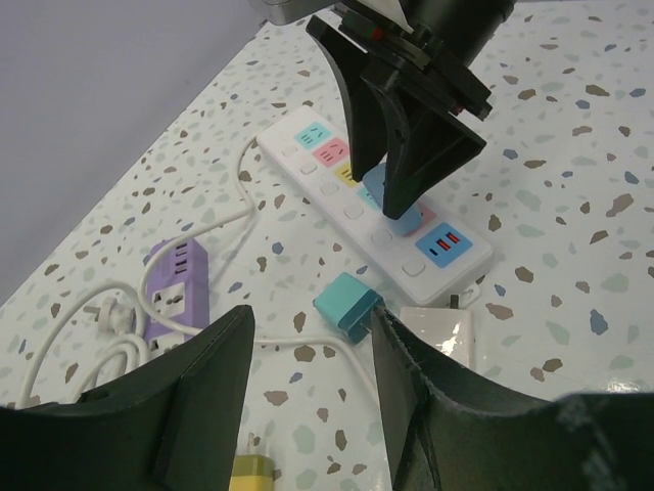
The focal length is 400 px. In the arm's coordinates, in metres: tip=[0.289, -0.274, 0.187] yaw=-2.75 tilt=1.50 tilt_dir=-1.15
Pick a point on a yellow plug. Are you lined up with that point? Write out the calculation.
Yellow plug: pixel (252, 470)
Going straight down, the gripper lands at: (391, 427)
Gap right in the image ≈ -0.091 m
Gap up in the image ≈ -0.027 m
Image right, in the arm's axes = (cos(yaw), sin(yaw)) = (cos(-2.75), sin(-2.75)) = (-0.924, -0.382)
Image up, in the arm's axes = (-sin(yaw), cos(yaw)) = (0.382, -0.924)
Move = gap right × image right + gap up × image up = -0.091 × (-0.924, -0.382) + (-0.027) × (0.382, -0.924) = (0.074, 0.060) m
Target = tip + move = (0.289, -0.274) + (0.074, 0.060) = (0.363, -0.214) m
Distance to move = √(0.074² + 0.060²) = 0.095 m
Lined up (within 0.02 m)? 0.095 ≥ 0.02, so no
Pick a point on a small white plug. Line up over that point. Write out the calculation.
Small white plug: pixel (114, 317)
Going straight down, the gripper lands at: (391, 427)
Gap right in the image ≈ -0.252 m
Gap up in the image ≈ 0.108 m
Image right, in the arm's axes = (cos(yaw), sin(yaw)) = (cos(-2.75), sin(-2.75)) = (-0.924, -0.382)
Image up, in the arm's axes = (-sin(yaw), cos(yaw)) = (0.382, -0.924)
Move = gap right × image right + gap up × image up = -0.252 × (-0.924, -0.382) + 0.108 × (0.382, -0.924) = (0.274, -0.004) m
Target = tip + move = (0.289, -0.274) + (0.274, -0.004) = (0.563, -0.278) m
Distance to move = √(0.274² + (-0.004)²) = 0.274 m
Lined up already (within 0.02 m)? 0.274 ≥ 0.02, so no
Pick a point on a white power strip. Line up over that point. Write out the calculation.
White power strip: pixel (439, 260)
Going straight down, the gripper lands at: (391, 427)
Gap right in the image ≈ 0.053 m
Gap up in the image ≈ 0.113 m
Image right, in the arm's axes = (cos(yaw), sin(yaw)) = (cos(-2.75), sin(-2.75)) = (-0.924, -0.382)
Image up, in the arm's axes = (-sin(yaw), cos(yaw)) = (0.382, -0.924)
Move = gap right × image right + gap up × image up = 0.053 × (-0.924, -0.382) + 0.113 × (0.382, -0.924) = (-0.006, -0.125) m
Target = tip + move = (0.289, -0.274) + (-0.006, -0.125) = (0.283, -0.399) m
Distance to move = √((-0.006)² + (-0.125)²) = 0.125 m
Lined up already (within 0.02 m)? 0.125 ≥ 0.02, so no
